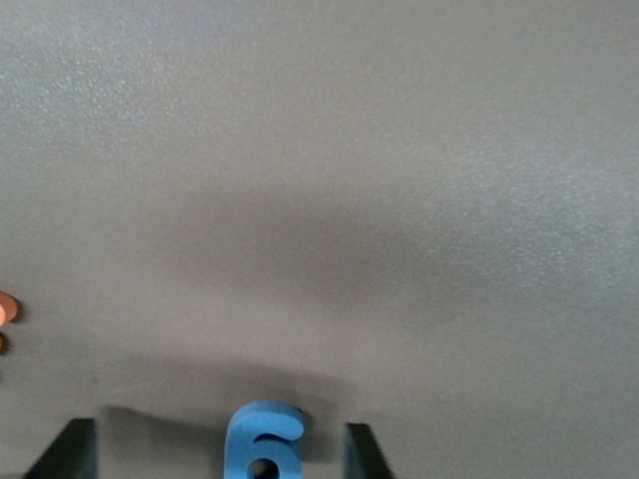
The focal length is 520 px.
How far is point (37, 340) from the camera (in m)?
0.157
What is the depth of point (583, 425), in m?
0.158
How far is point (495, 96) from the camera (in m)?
0.141
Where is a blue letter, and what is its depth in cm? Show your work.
Pixel: (264, 430)
Edge pixels: (226, 453), (298, 457)
Size in pixels = √((298 - 226)² + (457 - 453)²) = 72 px
True size ≈ 2.2 cm
Depth = focal length × true size / size in pixels = 520 × 2.2 / 72 = 15.9 cm
